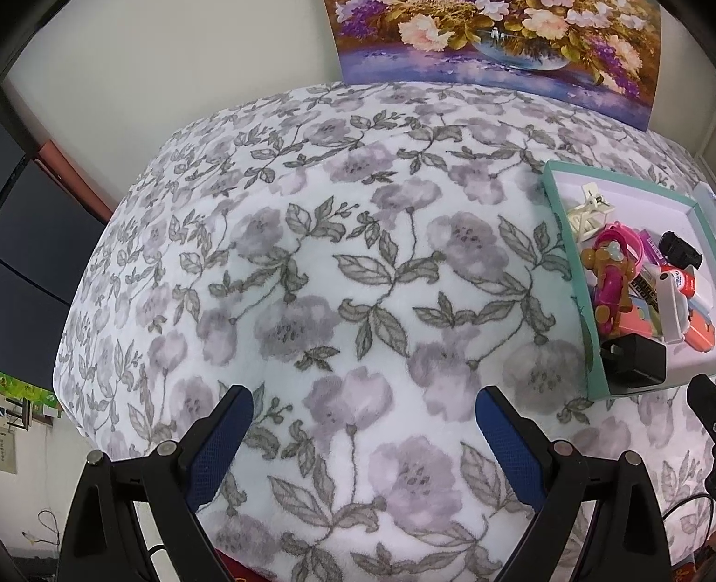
Which is nearer to the camera, would you say: the spot at (538,468) or the spot at (365,208)?
Answer: the spot at (538,468)
depth check: the spot at (322,475) vs the spot at (253,228), which is farther
Answer: the spot at (253,228)
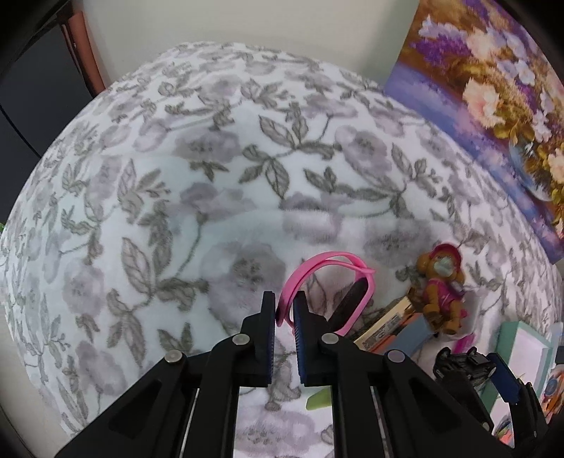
Which is nearer to the camera, would you say: the spot at (184,178) or the spot at (339,87)?
Answer: the spot at (184,178)
depth check: the spot at (420,319) vs the spot at (273,316), which is farther
Answer: the spot at (420,319)
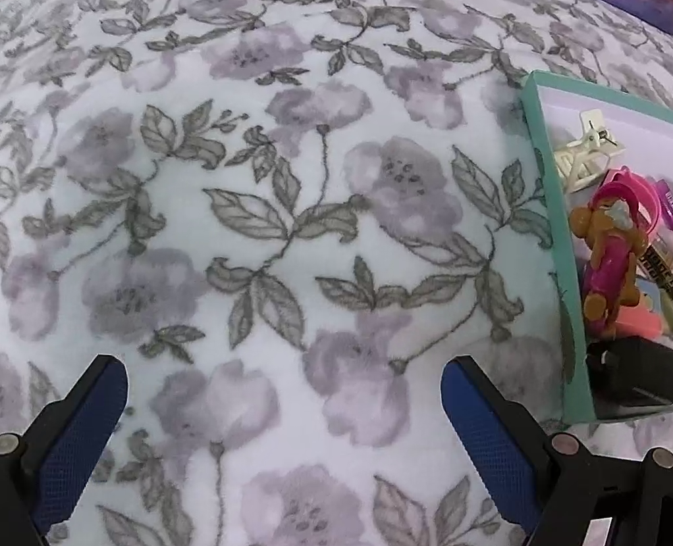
depth check: the spot at (132,353) vs the spot at (467,201), which is farther
Answer: the spot at (467,201)
